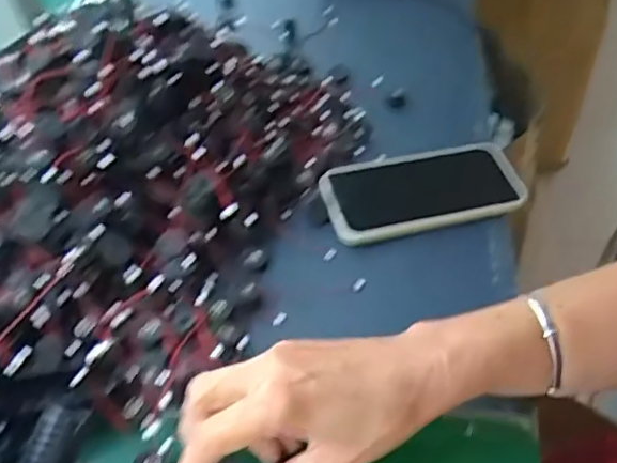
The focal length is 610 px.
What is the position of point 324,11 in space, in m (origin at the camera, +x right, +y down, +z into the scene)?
(0.023, -0.272, 0.784)

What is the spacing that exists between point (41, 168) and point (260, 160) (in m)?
0.15

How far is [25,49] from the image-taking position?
0.47 meters

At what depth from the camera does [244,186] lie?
1.686ft

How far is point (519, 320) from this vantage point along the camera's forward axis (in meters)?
0.34

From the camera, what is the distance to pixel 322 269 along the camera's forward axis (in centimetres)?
47.7

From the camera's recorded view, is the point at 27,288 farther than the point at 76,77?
No

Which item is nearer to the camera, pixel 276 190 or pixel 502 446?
pixel 502 446

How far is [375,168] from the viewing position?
20.86 inches

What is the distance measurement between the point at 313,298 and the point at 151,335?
0.12 metres

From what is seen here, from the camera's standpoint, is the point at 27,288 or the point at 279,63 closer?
the point at 27,288

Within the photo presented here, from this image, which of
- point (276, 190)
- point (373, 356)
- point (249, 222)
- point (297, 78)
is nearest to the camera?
point (373, 356)

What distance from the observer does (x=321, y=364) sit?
1.048 feet

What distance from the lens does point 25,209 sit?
43.6 centimetres

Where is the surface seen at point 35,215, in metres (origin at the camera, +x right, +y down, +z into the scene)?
(-0.174, -0.009, 0.436)

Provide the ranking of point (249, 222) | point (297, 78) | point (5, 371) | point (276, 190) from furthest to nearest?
point (297, 78)
point (276, 190)
point (249, 222)
point (5, 371)

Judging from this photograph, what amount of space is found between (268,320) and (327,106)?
231 mm

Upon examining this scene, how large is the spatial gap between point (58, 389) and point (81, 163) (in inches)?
6.22

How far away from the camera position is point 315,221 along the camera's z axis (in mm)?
497

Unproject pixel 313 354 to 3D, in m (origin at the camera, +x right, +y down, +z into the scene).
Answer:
(0.003, 0.065, 0.327)

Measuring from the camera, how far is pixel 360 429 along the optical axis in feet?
1.01

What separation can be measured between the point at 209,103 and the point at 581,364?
1.118 feet

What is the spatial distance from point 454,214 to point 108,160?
256 mm
